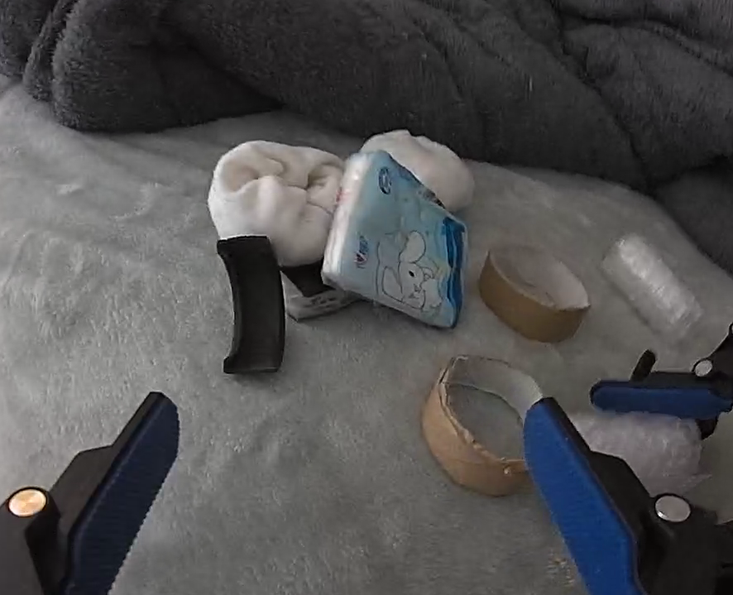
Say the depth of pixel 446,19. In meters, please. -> 0.350 m, roughly.
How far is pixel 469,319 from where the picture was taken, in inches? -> 9.2 in.
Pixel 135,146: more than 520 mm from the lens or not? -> No.
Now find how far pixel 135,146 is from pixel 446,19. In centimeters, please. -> approx 25.0 cm
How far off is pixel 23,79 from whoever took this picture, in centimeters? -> Around 28.1 cm.
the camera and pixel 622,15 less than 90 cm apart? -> Yes.
